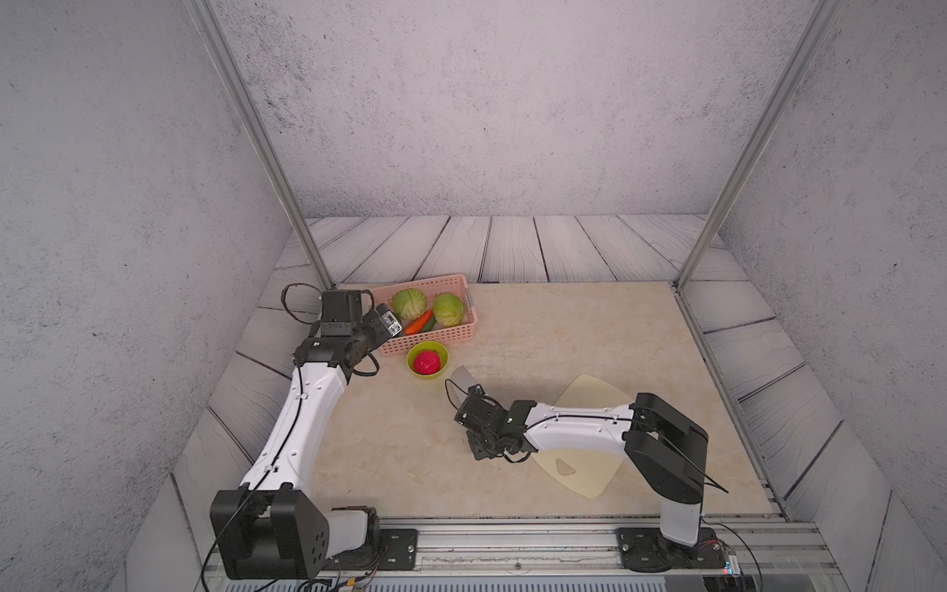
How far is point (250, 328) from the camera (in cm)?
85.3
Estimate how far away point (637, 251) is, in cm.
118.1
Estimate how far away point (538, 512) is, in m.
0.794
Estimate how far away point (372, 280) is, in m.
1.274
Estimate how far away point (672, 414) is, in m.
0.508
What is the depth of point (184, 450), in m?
0.673
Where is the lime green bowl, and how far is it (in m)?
(415, 350), 1.016 m
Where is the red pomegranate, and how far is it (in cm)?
(427, 362), 96.7 cm
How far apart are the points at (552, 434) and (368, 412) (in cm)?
55.7
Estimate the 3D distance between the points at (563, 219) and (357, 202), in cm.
59.0
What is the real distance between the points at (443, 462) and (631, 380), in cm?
53.7
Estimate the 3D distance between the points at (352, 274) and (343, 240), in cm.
14.2
